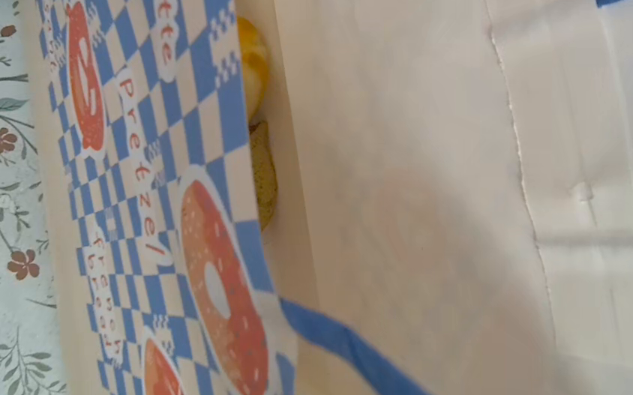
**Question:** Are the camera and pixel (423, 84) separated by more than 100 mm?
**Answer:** yes

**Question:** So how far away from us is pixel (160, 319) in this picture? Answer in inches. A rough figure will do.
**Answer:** Roughly 5 in from the viewpoint.

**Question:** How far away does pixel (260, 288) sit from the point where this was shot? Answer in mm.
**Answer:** Close to 88 mm.

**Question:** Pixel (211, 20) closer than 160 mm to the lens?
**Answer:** yes

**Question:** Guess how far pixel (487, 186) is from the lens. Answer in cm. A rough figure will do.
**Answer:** Estimated at 20 cm.

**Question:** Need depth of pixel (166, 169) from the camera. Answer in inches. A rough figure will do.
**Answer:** Roughly 4 in from the viewpoint.

